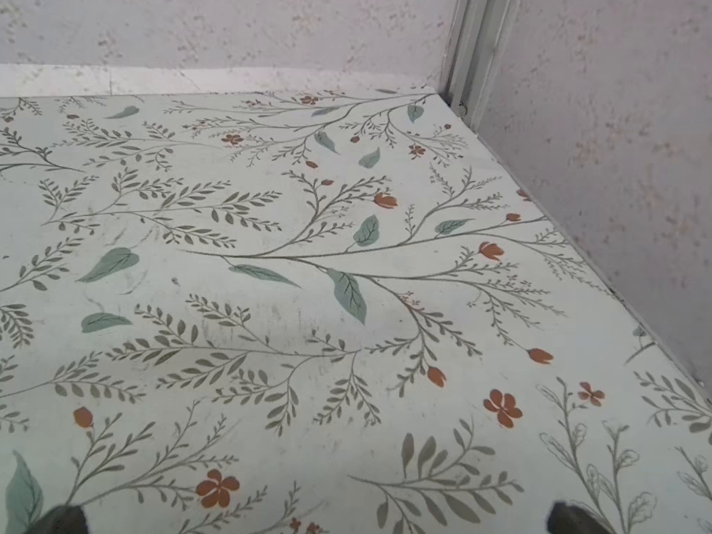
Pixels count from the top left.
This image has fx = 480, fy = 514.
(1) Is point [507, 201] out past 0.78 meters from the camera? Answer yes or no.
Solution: No
